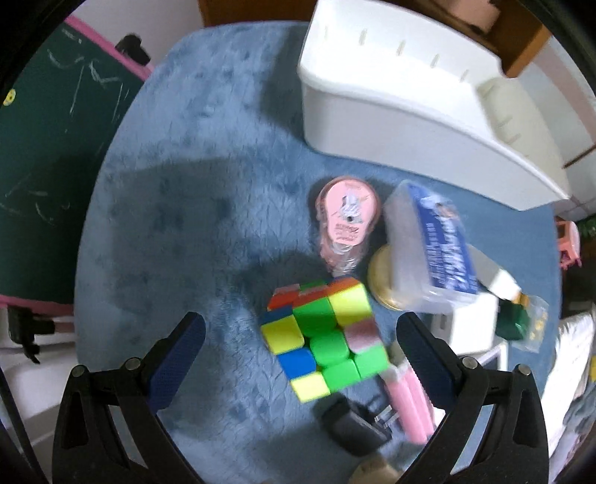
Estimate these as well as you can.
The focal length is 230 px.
Give the true size of the pink tape dispenser @ x=348, y=205 along its longest axis. Report lengths in centimetres. Answer in JSON. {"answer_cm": 7}
Is the breadth of the pink tape dispenser @ x=348, y=205 smaller than 2 centimeters? Answer in JSON. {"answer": false}
distance camera the cube @ x=311, y=387
Report lengths in centimetres. Answer in JSON. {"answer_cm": 10}
Give the depth of the pink tape dispenser @ x=348, y=205 relative to the camera. Report lengths in centimetres. Answer in JSON. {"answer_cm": 16}
What distance separates the blue label from the camera? Report lengths in centimetres. Answer in JSON. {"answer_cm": 12}
